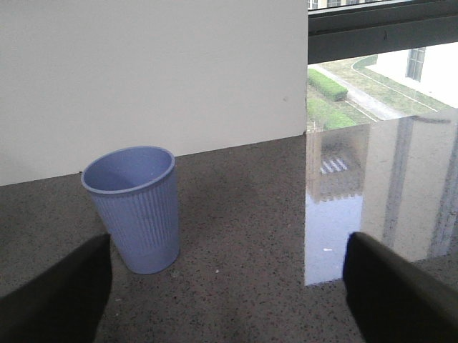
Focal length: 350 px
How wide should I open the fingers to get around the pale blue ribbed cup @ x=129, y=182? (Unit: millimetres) Just about 68 mm.
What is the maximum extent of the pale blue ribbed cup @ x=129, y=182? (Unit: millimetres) It's 121 mm long.
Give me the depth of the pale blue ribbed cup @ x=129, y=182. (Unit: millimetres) Maybe 351 mm.
